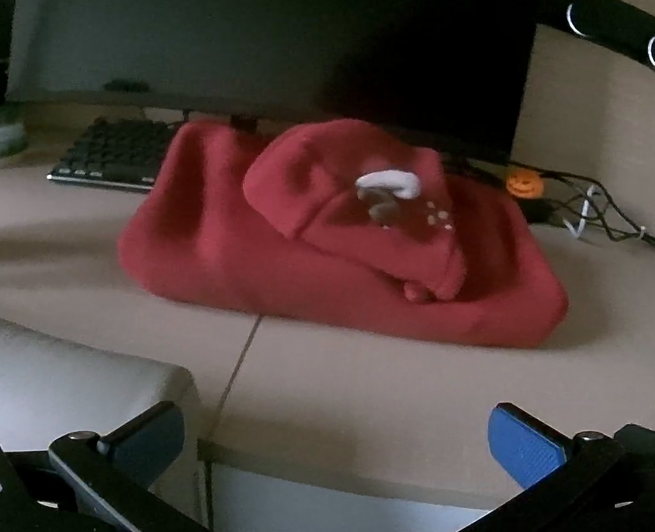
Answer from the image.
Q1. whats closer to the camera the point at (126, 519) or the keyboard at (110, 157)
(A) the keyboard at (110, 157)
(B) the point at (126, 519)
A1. (B) the point at (126, 519)

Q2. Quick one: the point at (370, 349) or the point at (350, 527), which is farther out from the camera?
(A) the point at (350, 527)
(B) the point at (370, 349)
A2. (B) the point at (370, 349)

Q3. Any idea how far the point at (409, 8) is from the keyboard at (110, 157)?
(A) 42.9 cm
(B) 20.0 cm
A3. (A) 42.9 cm

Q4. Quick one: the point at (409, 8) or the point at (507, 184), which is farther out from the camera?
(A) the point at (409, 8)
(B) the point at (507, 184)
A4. (B) the point at (507, 184)

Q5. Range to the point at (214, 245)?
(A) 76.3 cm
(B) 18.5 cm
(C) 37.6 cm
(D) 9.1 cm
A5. (C) 37.6 cm

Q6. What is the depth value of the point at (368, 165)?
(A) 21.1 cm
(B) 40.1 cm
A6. (B) 40.1 cm

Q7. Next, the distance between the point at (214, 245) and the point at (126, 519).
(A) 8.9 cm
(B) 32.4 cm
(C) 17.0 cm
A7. (B) 32.4 cm

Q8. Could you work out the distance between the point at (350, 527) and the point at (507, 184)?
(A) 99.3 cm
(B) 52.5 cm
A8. (B) 52.5 cm

